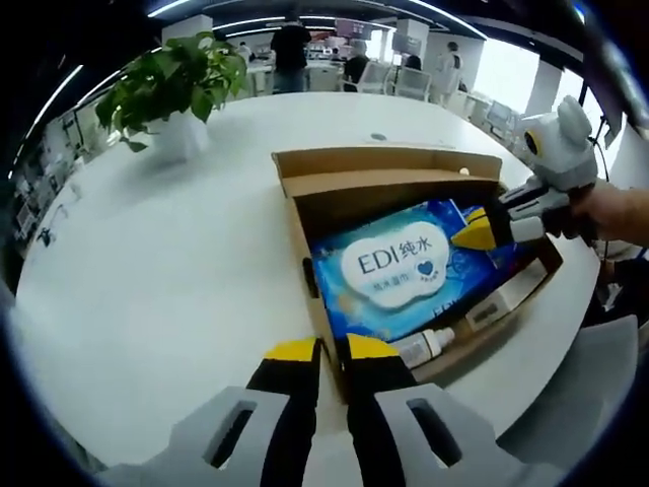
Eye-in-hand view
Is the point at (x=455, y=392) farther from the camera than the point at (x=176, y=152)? no
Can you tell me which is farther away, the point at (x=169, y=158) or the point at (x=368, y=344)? It's the point at (x=169, y=158).
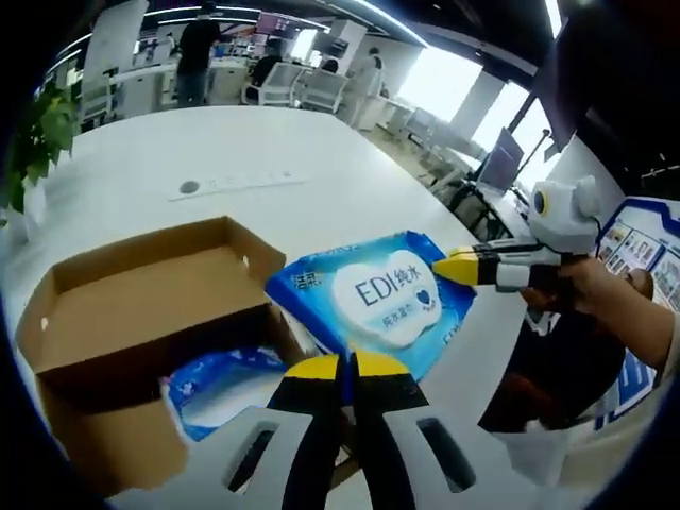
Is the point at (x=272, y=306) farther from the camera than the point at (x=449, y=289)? no
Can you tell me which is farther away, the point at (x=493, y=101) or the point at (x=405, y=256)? It's the point at (x=493, y=101).
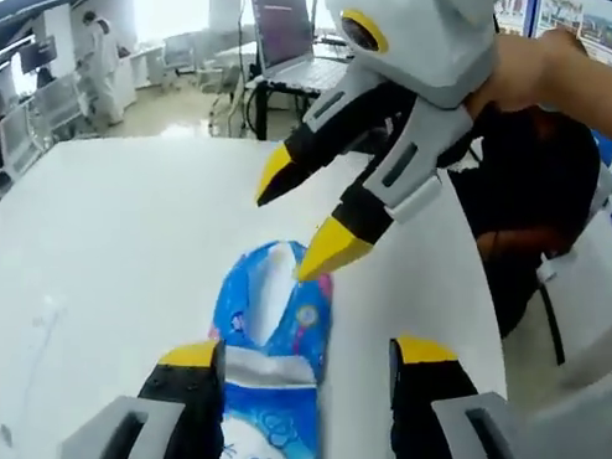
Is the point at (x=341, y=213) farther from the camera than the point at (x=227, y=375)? no
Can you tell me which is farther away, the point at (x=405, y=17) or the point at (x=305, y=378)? It's the point at (x=305, y=378).
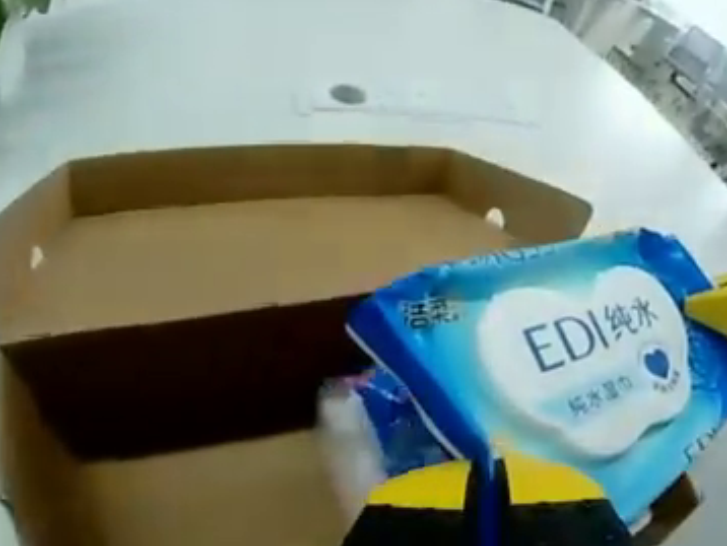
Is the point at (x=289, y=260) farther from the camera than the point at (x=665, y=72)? no
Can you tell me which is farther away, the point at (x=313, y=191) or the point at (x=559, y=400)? It's the point at (x=313, y=191).
